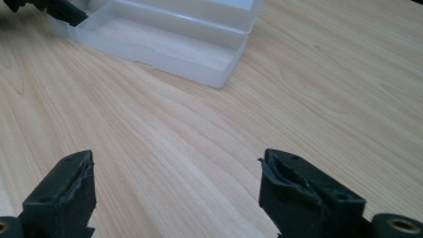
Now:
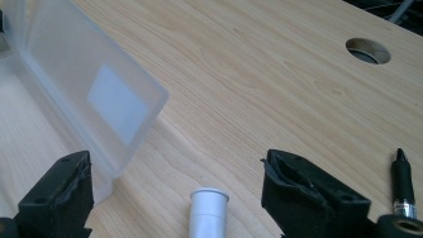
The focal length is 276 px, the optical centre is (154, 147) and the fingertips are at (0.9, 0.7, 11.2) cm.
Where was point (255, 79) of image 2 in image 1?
[346, 103]
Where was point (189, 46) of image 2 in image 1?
[266, 64]
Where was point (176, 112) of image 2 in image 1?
[258, 138]
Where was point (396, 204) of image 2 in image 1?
out of view
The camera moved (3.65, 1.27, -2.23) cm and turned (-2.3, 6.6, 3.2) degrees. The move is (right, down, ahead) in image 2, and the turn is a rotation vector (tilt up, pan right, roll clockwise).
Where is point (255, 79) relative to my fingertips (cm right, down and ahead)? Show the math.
Same point in image 1: (346, 103)
Lens distortion: small
Without the rotation = (346, 103) rotated by (2.3, -6.6, -3.2) degrees = (301, 86)
Shift in x = 301 - 255 = 46 px
Pixels from centre = 301 - 154 = 147 px
Depth = (focal length * move right - pixels from centre * move ahead) / shift = (276 * 3.65 - 147 * (-2.23)) / 46 = (1007.4 - (-327.81)) / 46 = 1335.21 / 46 = 29.0 cm
Right of the camera = (x - centre x) * depth / focal length = (255 - 154) * 29.0 / 276 = 10.6 cm
Down from the camera = (y - centre y) * depth / focal length = (79 - 147) * 29.0 / 276 = -7.1 cm
Offset = (right, down, depth) - fingertips = (10.6, -7.1, 29.0) - (0.9, 0.7, 11.2) = (9.7, -7.8, 17.8) cm
Between the fingers? no
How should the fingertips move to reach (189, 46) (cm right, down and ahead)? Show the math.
Same point in image 1: (266, 64)
Lens distortion: small
Without the rotation = (266, 64) rotated by (2.3, -6.6, -3.2) degrees = (227, 50)
Shift in x = 227 - 189 = 38 px
Pixels from centre = 227 - 154 = 73 px
Depth = (focal length * move right - pixels from centre * move ahead) / shift = (276 * 3.65 - 73 * (-2.23)) / 38 = (1007.4 - (-162.79)) / 38 = 1170.19 / 38 = 30.8 cm
Right of the camera ~ 4.0 cm
Down from the camera ~ -11.4 cm
Offset = (right, down, depth) - fingertips = (4.0, -11.4, 30.8) - (0.9, 0.7, 11.2) = (3.1, -12.1, 19.6) cm
Between the fingers? no
